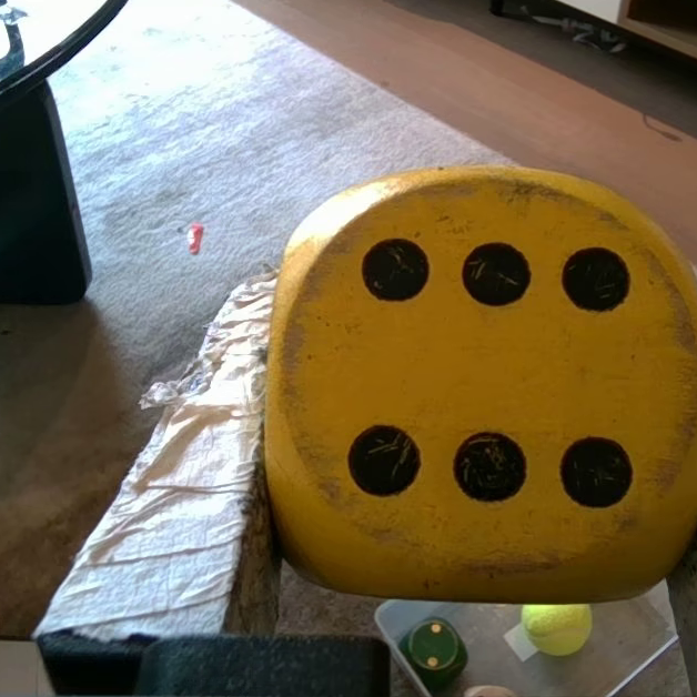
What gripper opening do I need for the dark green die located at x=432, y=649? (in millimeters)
50 millimeters
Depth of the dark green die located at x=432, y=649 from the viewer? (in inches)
25.9 inches
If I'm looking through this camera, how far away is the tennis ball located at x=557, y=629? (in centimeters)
66.6 centimeters
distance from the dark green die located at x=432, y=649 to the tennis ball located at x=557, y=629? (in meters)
0.120 meters
